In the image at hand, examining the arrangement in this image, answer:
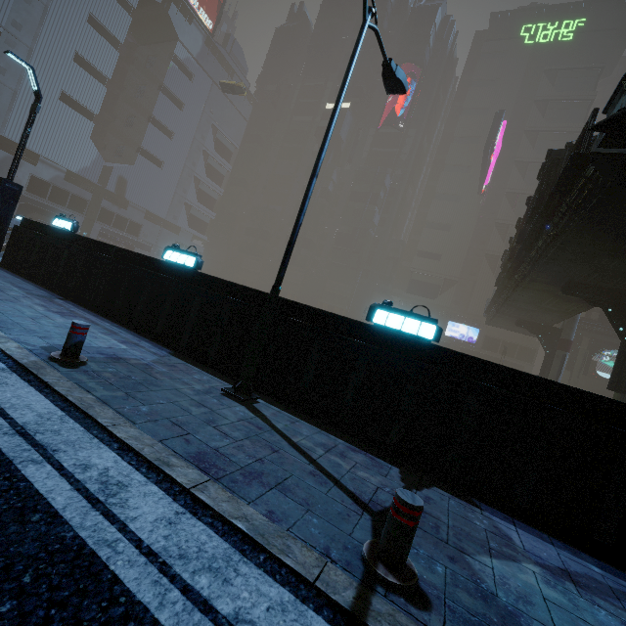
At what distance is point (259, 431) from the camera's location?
175 inches

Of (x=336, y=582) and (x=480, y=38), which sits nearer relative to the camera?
(x=336, y=582)

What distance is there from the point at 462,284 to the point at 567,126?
106 feet

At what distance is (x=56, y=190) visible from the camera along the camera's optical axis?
4741 centimetres

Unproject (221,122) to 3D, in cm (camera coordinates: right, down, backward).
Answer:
(-2020, -4202, -6912)

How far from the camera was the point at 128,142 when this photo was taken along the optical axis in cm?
5766

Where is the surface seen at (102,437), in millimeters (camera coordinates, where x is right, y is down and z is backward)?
(-2087, 1235, -3100)

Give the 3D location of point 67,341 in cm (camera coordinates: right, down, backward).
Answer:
(-361, 43, -462)

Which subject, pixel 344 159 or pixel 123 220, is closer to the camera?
pixel 123 220

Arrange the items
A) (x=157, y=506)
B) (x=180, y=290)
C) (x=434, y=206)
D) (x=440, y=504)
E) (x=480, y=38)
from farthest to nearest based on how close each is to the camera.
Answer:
(x=480, y=38), (x=434, y=206), (x=180, y=290), (x=440, y=504), (x=157, y=506)

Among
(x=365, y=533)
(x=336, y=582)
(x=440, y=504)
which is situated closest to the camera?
(x=336, y=582)

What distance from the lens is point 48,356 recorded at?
4.62 meters

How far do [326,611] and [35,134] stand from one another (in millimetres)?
62804

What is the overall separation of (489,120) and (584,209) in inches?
2564

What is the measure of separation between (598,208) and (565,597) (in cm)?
1160

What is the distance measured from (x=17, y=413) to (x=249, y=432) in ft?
8.05

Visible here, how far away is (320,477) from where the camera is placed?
3689 millimetres

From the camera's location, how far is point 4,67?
3938cm

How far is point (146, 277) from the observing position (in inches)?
324

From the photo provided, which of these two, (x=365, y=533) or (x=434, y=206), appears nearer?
(x=365, y=533)

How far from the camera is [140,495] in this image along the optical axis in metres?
2.46

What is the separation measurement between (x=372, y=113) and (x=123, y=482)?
84.1 meters

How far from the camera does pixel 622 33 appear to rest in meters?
55.4
